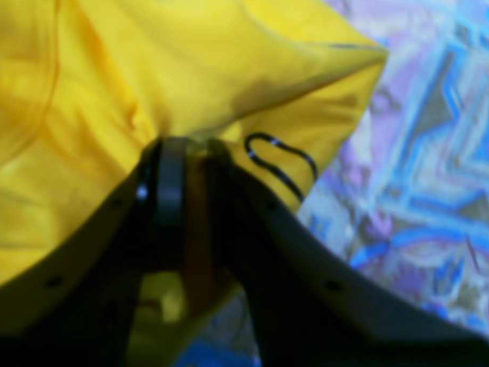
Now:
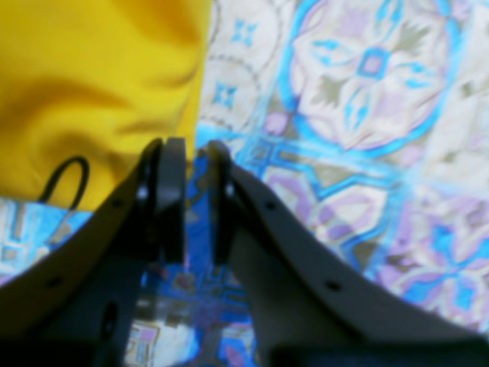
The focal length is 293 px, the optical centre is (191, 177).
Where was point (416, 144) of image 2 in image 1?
out of view
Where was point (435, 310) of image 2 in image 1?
out of view
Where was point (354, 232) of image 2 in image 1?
out of view
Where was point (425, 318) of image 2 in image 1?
on the gripper
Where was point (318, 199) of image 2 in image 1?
out of view
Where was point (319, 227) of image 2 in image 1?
out of view
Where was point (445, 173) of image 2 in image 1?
out of view
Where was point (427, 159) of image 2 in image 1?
out of view
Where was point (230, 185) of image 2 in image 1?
on the gripper
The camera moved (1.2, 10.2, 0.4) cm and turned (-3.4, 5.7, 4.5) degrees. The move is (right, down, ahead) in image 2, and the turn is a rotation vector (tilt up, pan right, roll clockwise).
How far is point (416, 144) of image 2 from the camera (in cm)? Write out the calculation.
Match in image 1: out of view, so can't triangulate
Depth ~ 14.7 cm
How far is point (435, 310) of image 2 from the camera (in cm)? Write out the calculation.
Match in image 1: out of view, so can't triangulate
Depth ~ 16.9 cm
